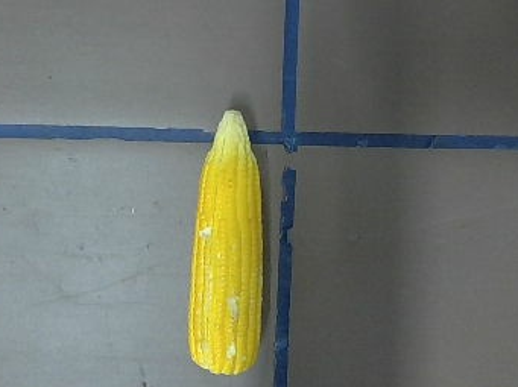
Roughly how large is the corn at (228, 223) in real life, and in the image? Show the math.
True size ≈ 17.8 cm
Opposite edges: (222, 372), (233, 111)
Size in the image = √((233 - 222)² + (372 - 111)²) = 261 px
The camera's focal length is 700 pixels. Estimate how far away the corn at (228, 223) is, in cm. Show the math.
Depth = focal length · true size / size in the image = 700 · 17.8 / 261 = 47.7 cm
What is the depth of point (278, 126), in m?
0.51
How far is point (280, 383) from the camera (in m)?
0.53
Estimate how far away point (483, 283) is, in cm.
51.7
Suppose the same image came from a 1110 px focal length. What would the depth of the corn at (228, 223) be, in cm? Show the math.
Depth = focal length · true size / size in the image = 1110 · 17.8 / 261 = 75.7 cm
